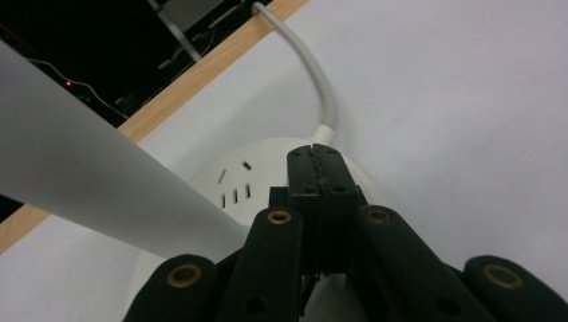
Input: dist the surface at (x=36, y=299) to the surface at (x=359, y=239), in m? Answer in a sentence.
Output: Taking depth into account, the surface at (x=36, y=299) and the surface at (x=359, y=239) are 0.247 meters apart.
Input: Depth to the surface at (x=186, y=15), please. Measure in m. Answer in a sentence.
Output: Relative to the camera, the surface at (x=186, y=15) sits at a depth of 1.494 meters.
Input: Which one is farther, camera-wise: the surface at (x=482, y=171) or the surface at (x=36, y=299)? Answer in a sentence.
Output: From the camera's viewpoint, the farther of the surface at (x=482, y=171) and the surface at (x=36, y=299) is the surface at (x=36, y=299).
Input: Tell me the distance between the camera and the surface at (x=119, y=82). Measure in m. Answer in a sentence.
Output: The camera is separated from the surface at (x=119, y=82) by 1.614 meters.
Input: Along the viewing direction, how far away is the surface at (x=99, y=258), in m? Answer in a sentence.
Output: The surface at (x=99, y=258) lies at roughly 0.199 meters from the camera.
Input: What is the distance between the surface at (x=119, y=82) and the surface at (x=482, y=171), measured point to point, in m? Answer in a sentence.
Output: The segment joining the surface at (x=119, y=82) and the surface at (x=482, y=171) has a length of 1.851 meters.
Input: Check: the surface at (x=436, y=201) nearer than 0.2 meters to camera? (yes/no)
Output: Yes.
